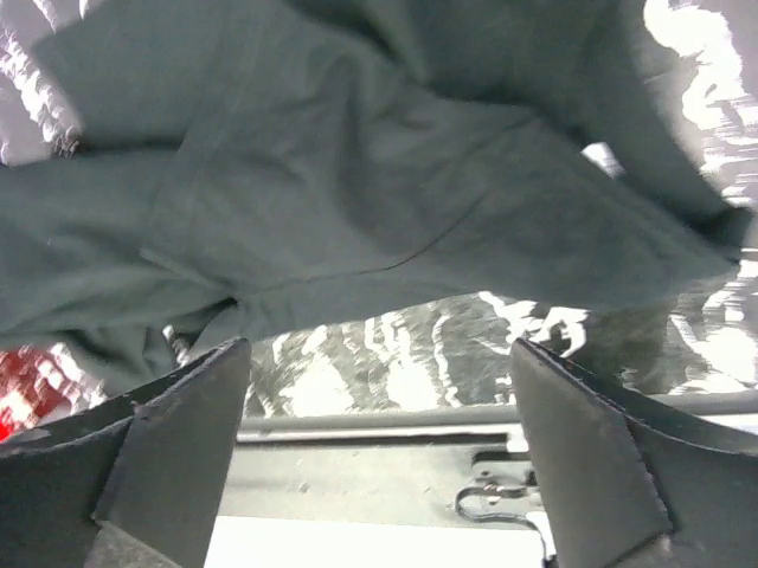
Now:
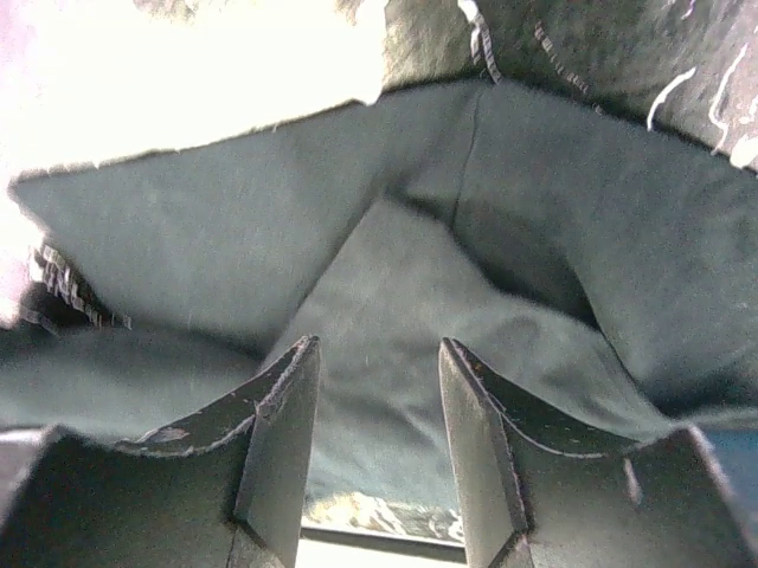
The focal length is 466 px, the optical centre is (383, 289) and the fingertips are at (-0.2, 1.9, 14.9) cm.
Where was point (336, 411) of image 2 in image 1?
[235, 163]
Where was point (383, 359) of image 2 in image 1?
[265, 122]
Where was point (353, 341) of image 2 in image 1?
[245, 112]
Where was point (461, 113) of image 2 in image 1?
out of view
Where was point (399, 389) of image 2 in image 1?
[277, 140]
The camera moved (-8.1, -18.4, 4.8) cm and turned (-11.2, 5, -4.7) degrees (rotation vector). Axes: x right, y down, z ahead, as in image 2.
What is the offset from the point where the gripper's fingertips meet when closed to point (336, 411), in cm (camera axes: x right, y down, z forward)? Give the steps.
Same point in image 1: (235, 163)
Lens distortion: small
Corrected for the turn = (235, 163) rotated by (11.2, -5, 4.7) degrees = (191, 37)
Disparity in y = 37 − 411 = -374 px
Pixels from centre = 37 − 289 = -252 px
Depth = (focal length × move down − pixels from centre × move ahead) / disparity = (466 × (-18.4) − (-252) × 4.8) / (-374) = (-8574.4 − (-1209.6)) / (-374) = -7364.8 / (-374) = 19.7 cm
Right of the camera = (x − centre x) × depth / focal length = (336 − 383) × 19.7 / 466 = -2.0 cm
Down from the camera = (y − centre y) × depth / focal length = (411 − 289) × 19.7 / 466 = 5.2 cm
From the fingertips = (right, down, depth) − fingertips = (-2.0, 5.2, 19.7) − (-0.2, 1.9, 14.9) = (-1.8, 3.3, 4.8) cm
Between the fingers? no
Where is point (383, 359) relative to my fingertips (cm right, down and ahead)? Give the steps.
Same point in image 1: (265, 122)
Lens distortion: small
Corrected for the turn = (265, 122) rotated by (11.2, -5, 4.7) degrees = (226, -9)
Disparity in y = -9 − 359 = -368 px
Pixels from centre = -9 − 289 = -298 px
Depth = (focal length × move down − pixels from centre × move ahead) / disparity = (466 × (-18.4) − (-298) × 4.8) / (-368) = (-8574.4 − (-1430.4)) / (-368) = -7144 / (-368) = 19.4 cm
Right of the camera = (x − centre x) × depth / focal length = (383 − 383) × 19.4 / 466 = 0.0 cm
Down from the camera = (y − centre y) × depth / focal length = (359 − 289) × 19.4 / 466 = 2.9 cm
From the fingertips = (right, down, depth) − fingertips = (0.0, 2.9, 19.4) − (-0.2, 1.9, 14.9) = (0.2, 1.0, 4.5) cm
Between the fingers? no
